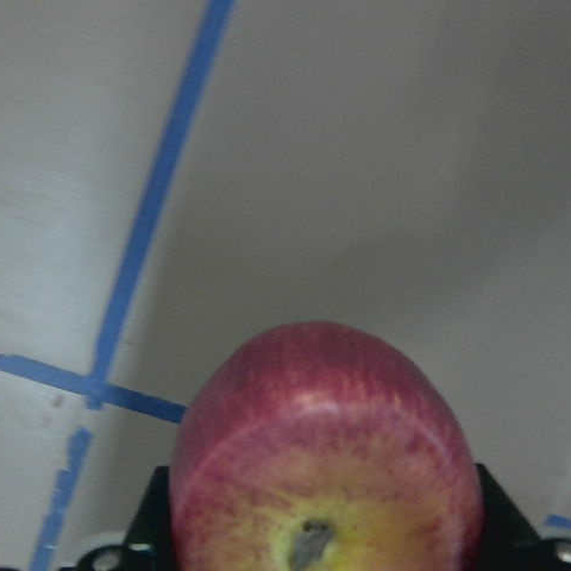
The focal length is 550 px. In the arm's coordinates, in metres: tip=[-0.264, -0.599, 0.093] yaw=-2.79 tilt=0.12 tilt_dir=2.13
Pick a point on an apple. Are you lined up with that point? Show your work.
Apple: at (325, 452)
Where the gripper would land: (317, 484)
Gap right in the image ≈ 0.000 m
Gap up in the image ≈ 0.022 m
Image right, in the arm's axes = (cos(yaw), sin(yaw)) = (cos(-2.79), sin(-2.79)) = (-0.939, -0.344)
Image up, in the arm's axes = (-sin(yaw), cos(yaw)) = (0.344, -0.939)
Move = gap right × image right + gap up × image up = 0.000 × (-0.939, -0.344) + 0.022 × (0.344, -0.939) = (0.008, -0.021) m
New position = tip + move = (-0.264, -0.599) + (0.008, -0.021) = (-0.256, -0.620) m
Distance to move = √(0.008² + (-0.021)²) = 0.022 m
Lined up (within 0.02 m)? 0.022 ≥ 0.02, so no
